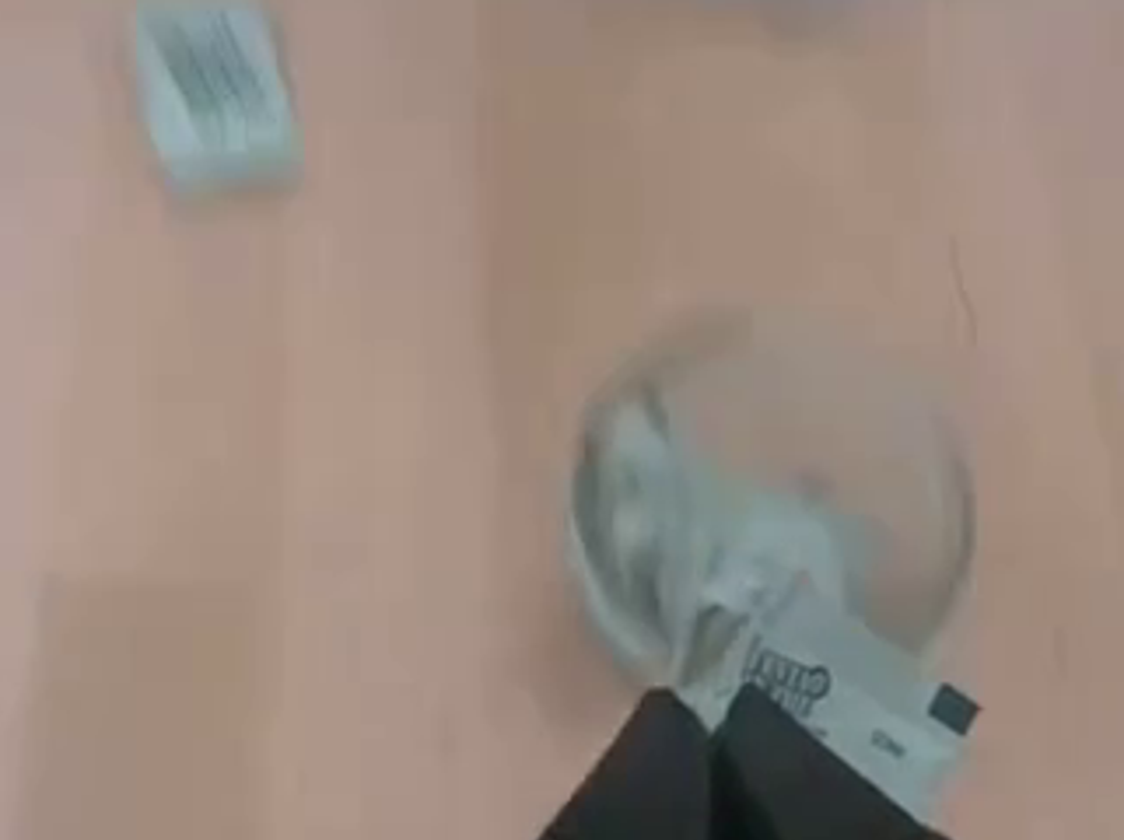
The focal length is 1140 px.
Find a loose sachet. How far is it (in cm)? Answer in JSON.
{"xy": [208, 85], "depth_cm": 27.3}
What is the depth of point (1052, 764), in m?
0.23
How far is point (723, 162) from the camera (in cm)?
27.6
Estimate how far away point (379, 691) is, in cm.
22.2
